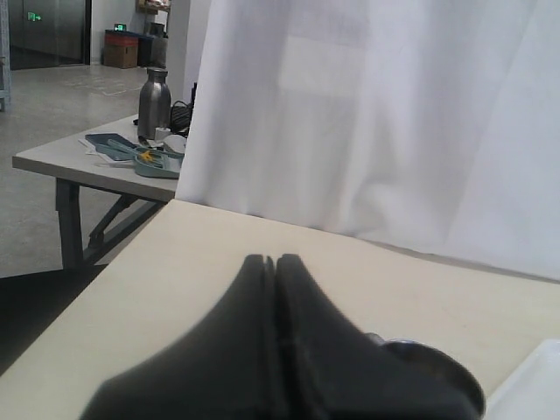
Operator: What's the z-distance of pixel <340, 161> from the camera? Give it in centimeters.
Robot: Around 69 cm.
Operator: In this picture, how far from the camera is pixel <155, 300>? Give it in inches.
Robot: Its depth is about 19 in.
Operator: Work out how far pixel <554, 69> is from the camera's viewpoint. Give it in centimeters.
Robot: About 60 cm.
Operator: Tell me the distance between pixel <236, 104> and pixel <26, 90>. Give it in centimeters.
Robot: It comes to 398 cm.
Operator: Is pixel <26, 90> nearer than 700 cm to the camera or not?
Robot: yes
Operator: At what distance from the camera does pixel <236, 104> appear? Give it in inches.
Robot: Maybe 28 in.
